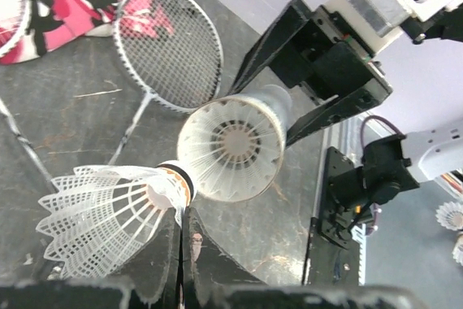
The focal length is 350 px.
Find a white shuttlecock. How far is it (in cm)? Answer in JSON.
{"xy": [452, 214], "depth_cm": 80.1}
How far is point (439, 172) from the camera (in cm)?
49.8
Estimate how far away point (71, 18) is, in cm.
45.4
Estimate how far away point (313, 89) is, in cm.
35.5
